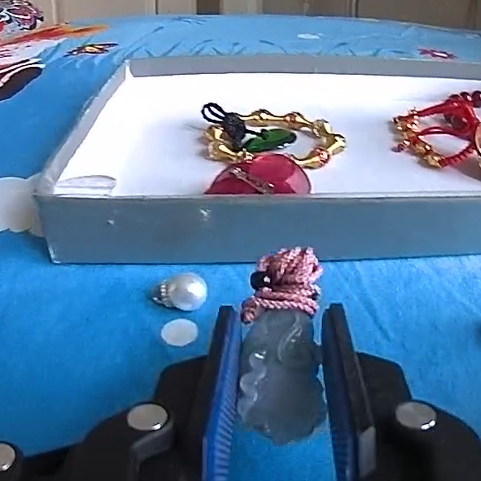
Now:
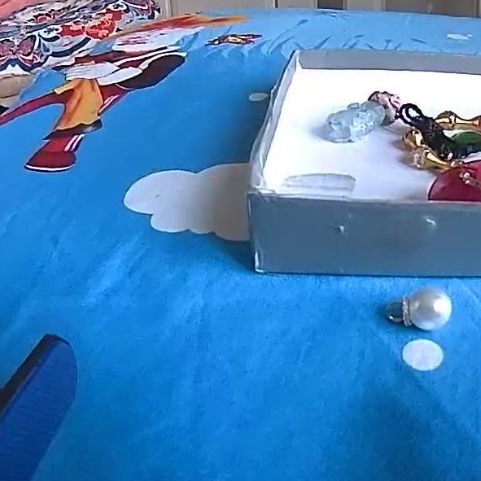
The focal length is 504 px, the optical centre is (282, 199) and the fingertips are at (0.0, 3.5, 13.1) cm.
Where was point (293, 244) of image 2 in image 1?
[78, 238]
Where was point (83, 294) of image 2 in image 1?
out of view
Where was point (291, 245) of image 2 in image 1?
[77, 239]
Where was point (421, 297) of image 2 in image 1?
[177, 281]
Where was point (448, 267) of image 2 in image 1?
[215, 254]
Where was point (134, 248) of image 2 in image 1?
out of view
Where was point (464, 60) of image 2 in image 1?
[308, 59]
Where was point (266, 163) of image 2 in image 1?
[64, 167]
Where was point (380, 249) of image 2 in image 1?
[153, 240]
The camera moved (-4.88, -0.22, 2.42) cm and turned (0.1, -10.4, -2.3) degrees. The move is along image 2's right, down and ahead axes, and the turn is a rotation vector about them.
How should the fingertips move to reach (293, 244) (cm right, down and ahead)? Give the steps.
Same point in image 1: (78, 238)
Lens distortion: too large to triangulate
Estimated depth ≈ 16.6 cm
Right of the camera = (x − centre x) × depth ÷ focal length = (293 − 282) × 16.6 ÷ 504 = 0.4 cm
Down from the camera = (y − centre y) × depth ÷ focal length = (244 − 199) × 16.6 ÷ 504 = 1.5 cm
Offset = (right, down, depth) − fingertips = (0.4, 1.5, 16.6) − (0.0, 3.5, 13.1) = (0.4, -2.0, 3.5) cm
Would closing now pinch that exact spot? no
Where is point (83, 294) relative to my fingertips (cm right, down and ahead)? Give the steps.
Same point in image 1: out of view, so can't triangulate
Estimated depth ≈ 17.0 cm
Right of the camera ≈ -7.2 cm
Down from the camera ≈ 3.4 cm
Offset = (right, down, depth) − fingertips = (-7.2, 3.4, 17.0) − (0.0, 3.5, 13.1) = (-7.2, -0.1, 3.9) cm
Would closing now pinch that exact spot? no
